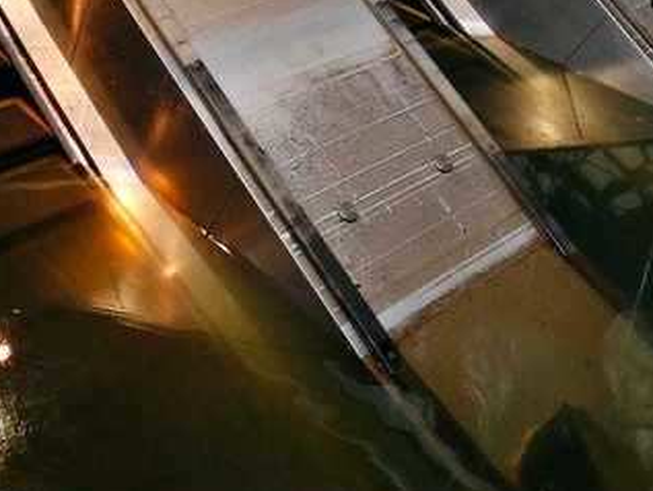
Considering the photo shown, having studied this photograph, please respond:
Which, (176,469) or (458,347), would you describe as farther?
(458,347)

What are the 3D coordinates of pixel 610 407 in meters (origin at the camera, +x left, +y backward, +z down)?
(-1.16, -3.84, 0.67)

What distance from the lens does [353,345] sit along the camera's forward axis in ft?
12.6

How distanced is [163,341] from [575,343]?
1818mm

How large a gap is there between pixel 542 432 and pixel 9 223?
99.9 inches

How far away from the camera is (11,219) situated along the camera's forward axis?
13.5 ft

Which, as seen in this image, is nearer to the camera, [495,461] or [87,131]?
[495,461]

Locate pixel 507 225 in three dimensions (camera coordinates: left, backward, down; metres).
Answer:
(-0.87, -4.52, -0.09)

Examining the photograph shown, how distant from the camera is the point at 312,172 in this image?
4.23 metres

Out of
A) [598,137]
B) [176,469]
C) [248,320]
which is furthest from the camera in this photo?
[598,137]

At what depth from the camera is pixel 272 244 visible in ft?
13.1

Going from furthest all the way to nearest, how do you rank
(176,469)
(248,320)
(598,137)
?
(598,137)
(248,320)
(176,469)

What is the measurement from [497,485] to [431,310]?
89cm

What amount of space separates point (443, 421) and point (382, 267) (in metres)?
0.77

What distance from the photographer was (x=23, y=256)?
3973 mm

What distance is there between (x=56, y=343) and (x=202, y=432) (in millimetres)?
753

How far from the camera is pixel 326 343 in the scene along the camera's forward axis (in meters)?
3.89

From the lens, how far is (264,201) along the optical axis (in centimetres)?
401

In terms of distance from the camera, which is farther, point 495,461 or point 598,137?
point 598,137

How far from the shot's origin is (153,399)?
11.6ft

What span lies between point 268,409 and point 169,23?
6.33 feet

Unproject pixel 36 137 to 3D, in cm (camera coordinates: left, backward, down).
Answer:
(149, -447, -55)

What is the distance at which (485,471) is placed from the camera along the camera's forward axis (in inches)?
139
